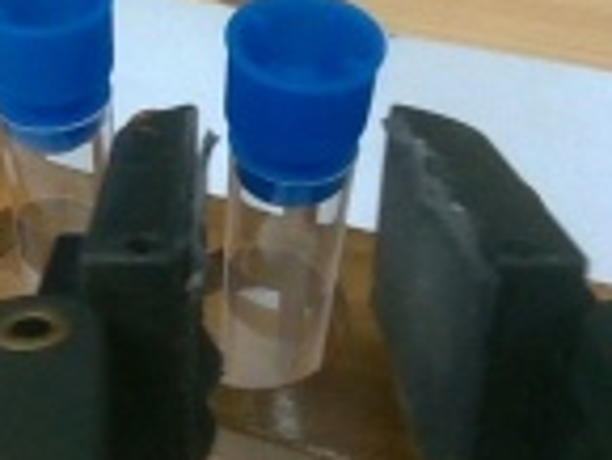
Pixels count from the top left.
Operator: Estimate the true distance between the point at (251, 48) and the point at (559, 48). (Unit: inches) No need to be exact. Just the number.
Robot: 10
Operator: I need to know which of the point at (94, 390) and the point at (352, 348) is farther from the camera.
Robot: point at (352, 348)
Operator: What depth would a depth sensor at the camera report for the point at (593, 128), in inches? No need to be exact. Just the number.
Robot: 10
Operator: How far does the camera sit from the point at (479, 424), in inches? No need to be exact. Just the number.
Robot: 3
